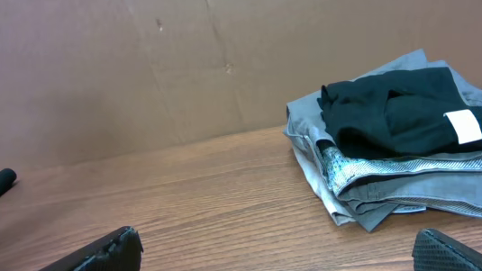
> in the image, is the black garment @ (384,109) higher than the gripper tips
Yes.
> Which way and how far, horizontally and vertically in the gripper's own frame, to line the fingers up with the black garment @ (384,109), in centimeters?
Shift 12.5 centimeters right and 4.2 centimeters down.
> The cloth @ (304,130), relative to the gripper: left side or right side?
Right, I think.
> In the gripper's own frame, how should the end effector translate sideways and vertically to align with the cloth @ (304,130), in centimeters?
Shift 3.4 centimeters right and 7.8 centimeters down.
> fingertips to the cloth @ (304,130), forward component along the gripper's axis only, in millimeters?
Still 276 millimeters.
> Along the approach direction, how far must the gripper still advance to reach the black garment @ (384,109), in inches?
10.0 inches forward.
